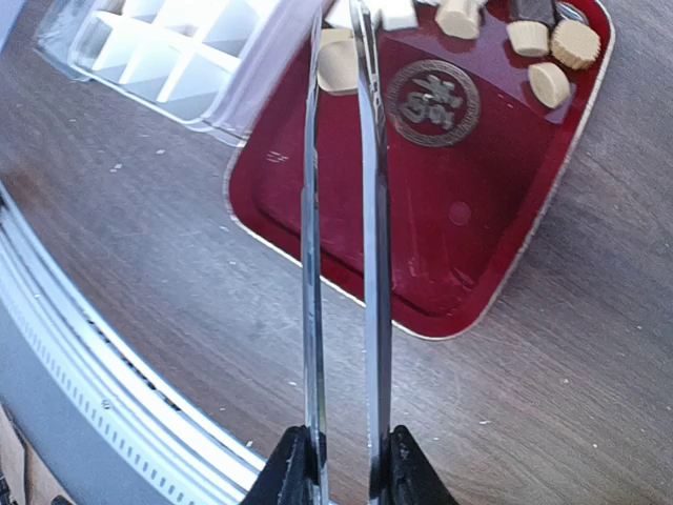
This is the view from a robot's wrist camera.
Q1. Depth to the spot at pixel x=500, y=102, please. Tell me briefly.
A1. I'd say 18.2 cm.

Q2. If you measured from the camera, how much farther would the spot at pixel x=156, y=365 be than the spot at pixel x=343, y=209? Tell me briefly.
A2. It's 4.5 cm farther away.

Q3. Which has the larger distance to the camera, the spot at pixel x=592, y=43 or the spot at pixel x=164, y=471? Tell me briefly.
A3. I think the spot at pixel x=164, y=471.

Q4. Kindly provide the distance between the spot at pixel x=87, y=99 and the spot at pixel x=156, y=365. Tell me briefly.
A4. Approximately 25.9 cm.

Q5. The spot at pixel x=87, y=99 — depth? Tell me briefly.
A5. I'd say 26.5 cm.

